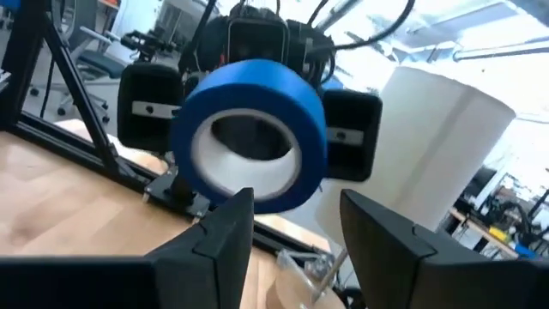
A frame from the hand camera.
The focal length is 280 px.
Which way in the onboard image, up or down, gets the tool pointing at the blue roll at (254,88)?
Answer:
up
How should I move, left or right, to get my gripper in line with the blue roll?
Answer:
left
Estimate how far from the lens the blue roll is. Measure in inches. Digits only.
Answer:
3.8
